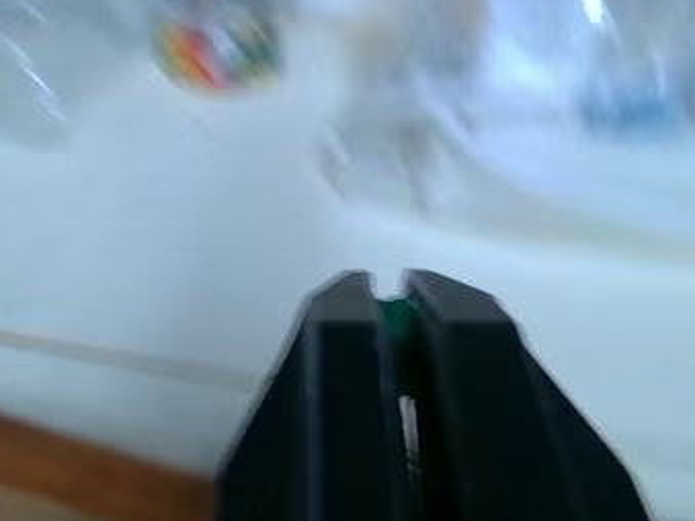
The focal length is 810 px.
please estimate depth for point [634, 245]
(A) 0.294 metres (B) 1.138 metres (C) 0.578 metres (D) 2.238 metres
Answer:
A
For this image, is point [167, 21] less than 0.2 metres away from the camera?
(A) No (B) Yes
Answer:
A
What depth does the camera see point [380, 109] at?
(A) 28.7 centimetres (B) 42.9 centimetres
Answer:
A
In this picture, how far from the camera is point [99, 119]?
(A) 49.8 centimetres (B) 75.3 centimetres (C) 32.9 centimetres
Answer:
C
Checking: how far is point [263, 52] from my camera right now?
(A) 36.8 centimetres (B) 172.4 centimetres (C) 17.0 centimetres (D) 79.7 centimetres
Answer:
A
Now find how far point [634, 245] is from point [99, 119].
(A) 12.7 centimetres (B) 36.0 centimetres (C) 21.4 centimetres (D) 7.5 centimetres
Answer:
C
